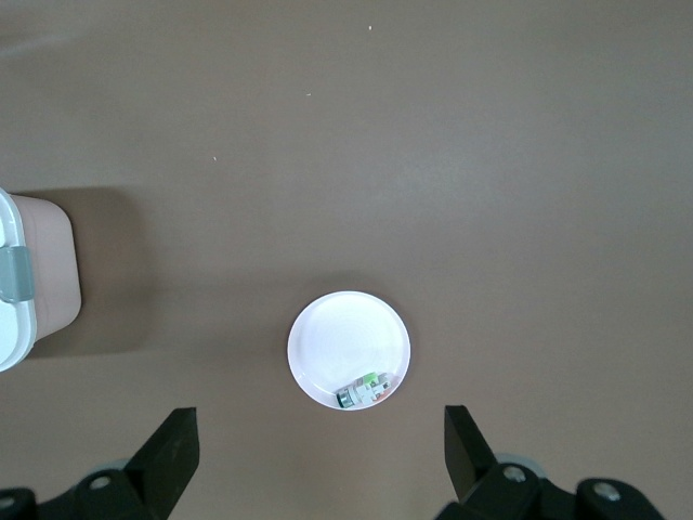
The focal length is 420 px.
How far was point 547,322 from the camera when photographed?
634 mm

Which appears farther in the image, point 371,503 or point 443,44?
point 371,503

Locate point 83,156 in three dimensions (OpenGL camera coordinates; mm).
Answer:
(-397, 158, -622)

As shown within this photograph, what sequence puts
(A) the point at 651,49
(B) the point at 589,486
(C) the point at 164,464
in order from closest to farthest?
(B) the point at 589,486, (C) the point at 164,464, (A) the point at 651,49

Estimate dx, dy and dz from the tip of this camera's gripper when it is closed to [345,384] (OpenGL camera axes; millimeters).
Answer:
(6, -128, -481)

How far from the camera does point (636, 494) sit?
0.095m

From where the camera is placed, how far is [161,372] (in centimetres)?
65.5

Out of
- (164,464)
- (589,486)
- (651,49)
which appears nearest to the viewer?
(589,486)

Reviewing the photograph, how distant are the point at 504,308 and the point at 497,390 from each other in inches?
5.11

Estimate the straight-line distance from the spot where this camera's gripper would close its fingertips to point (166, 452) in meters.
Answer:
0.060

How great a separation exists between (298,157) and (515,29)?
360mm

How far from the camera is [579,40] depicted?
1.936 feet

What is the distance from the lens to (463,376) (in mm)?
645

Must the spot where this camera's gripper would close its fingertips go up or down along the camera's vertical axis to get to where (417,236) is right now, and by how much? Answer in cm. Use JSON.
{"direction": "up", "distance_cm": 9.7}

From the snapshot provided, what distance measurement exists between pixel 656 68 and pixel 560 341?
41.6cm

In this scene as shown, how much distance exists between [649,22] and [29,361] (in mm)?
1055

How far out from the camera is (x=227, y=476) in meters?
0.671

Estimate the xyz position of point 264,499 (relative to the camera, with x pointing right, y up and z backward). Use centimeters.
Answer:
(-13.6, -38.6, -67.4)

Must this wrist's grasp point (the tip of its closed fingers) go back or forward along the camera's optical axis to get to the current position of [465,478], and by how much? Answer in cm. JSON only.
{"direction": "back", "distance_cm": 4.2}

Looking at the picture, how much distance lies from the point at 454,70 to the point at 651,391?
0.572 m

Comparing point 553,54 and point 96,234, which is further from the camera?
point 96,234

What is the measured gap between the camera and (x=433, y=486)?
0.665 meters

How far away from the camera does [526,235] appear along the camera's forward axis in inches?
24.45

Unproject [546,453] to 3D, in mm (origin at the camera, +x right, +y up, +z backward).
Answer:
(311, -302, -655)

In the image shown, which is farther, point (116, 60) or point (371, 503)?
point (371, 503)

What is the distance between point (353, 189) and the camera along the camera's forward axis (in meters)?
0.619

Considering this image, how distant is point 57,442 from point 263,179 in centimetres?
54.1
